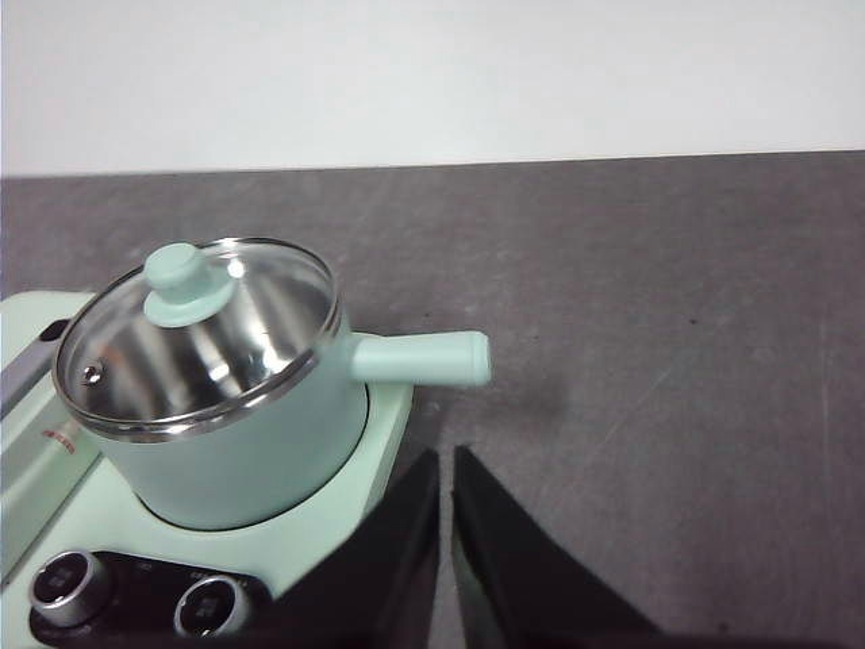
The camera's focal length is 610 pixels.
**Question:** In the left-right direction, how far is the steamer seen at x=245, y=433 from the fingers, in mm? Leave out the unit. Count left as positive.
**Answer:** 99

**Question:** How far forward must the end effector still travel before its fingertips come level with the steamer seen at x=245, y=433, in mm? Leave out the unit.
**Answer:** 159

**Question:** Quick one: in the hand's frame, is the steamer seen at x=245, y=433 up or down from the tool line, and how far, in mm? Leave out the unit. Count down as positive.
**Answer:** 89

